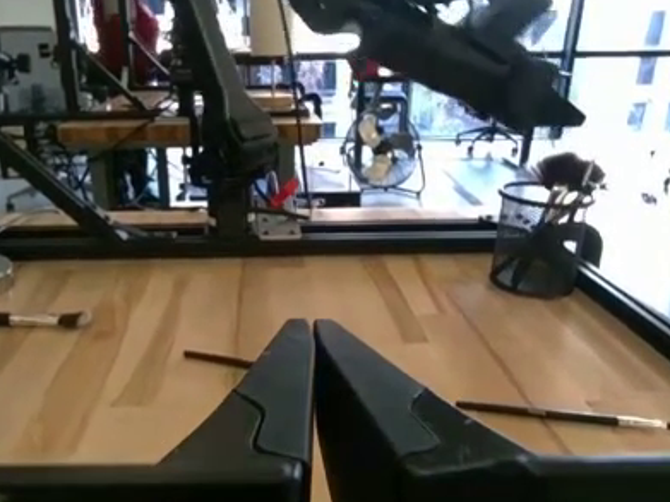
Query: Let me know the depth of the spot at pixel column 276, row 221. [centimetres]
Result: It's about 68.7 centimetres away.
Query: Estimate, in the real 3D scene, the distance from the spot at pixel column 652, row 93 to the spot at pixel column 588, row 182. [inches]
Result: Straight line: 173.6 inches.
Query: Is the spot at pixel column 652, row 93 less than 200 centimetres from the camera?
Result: no
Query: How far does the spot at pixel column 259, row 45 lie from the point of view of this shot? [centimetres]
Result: It's about 239.5 centimetres away.
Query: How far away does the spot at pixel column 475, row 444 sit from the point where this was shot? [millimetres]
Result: I'd estimate 63 millimetres.
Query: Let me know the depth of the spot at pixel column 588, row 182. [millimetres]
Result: 572 millimetres, roughly.
